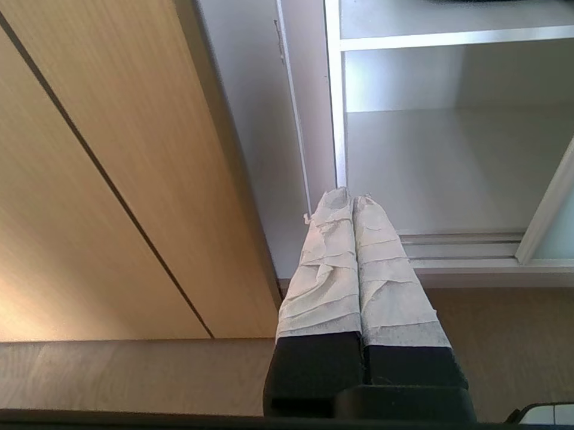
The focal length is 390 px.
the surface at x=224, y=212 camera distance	512 millimeters
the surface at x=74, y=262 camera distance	609 millimeters
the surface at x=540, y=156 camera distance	974 millimeters
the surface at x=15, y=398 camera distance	814 millimeters
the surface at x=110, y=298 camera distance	687 millimeters
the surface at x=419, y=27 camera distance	584 millimeters
